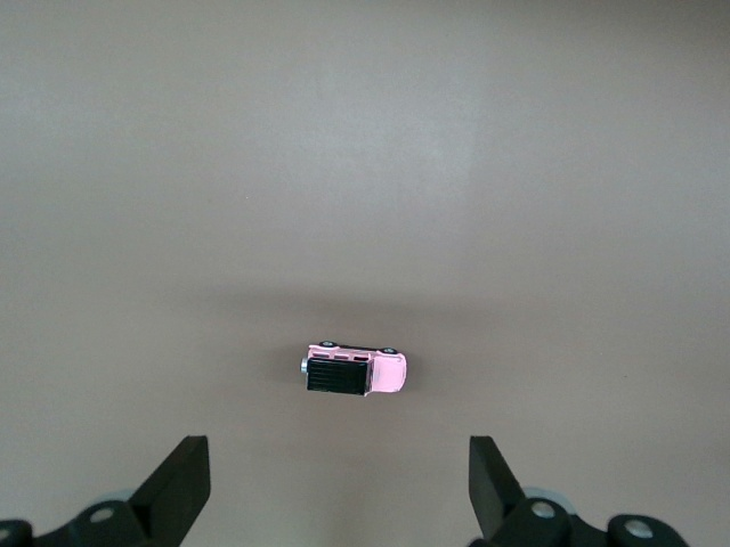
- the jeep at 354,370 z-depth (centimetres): 53.5
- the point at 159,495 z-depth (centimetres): 11.5
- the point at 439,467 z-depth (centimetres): 60.9
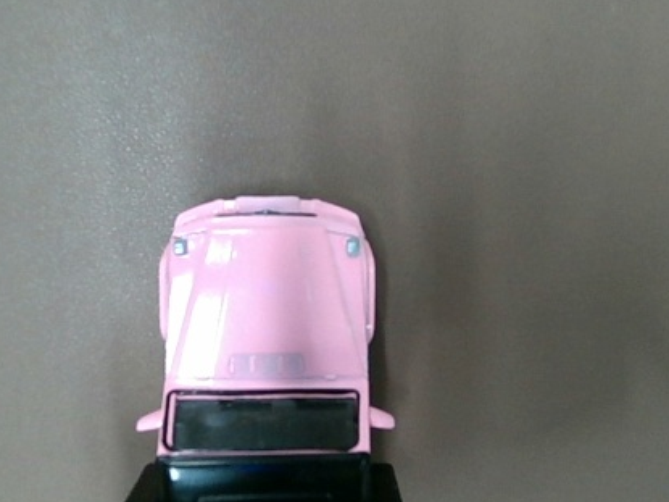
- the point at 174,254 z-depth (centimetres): 14.0
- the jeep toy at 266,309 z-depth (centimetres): 13.5
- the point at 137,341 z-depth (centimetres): 16.9
